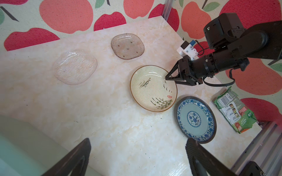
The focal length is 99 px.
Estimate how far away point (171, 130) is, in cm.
33.7
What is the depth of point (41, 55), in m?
0.391
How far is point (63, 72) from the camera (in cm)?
37.1
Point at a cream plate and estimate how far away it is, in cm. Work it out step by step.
Pixel: (152, 88)
Edges: (139, 68), (167, 109)
Size in pixels = √((167 - 139)² + (109 - 68)²) = 50 px
Physical size ≈ 18.1 cm
Depth = focal length · physical size / size in pixels = 99 · 18.1 / 50 = 35.8 cm
